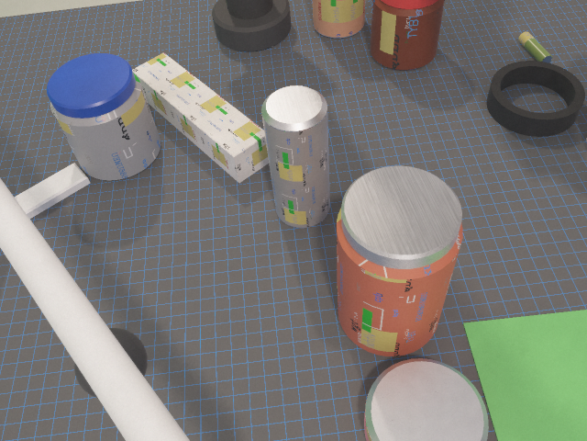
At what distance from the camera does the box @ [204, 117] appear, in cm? 59.1 cm.
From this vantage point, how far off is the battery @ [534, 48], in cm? 66.6 cm.
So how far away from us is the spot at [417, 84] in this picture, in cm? 65.9 cm.
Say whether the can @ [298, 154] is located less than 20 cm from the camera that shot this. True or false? False.
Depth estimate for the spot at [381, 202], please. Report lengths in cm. 37.5 cm.
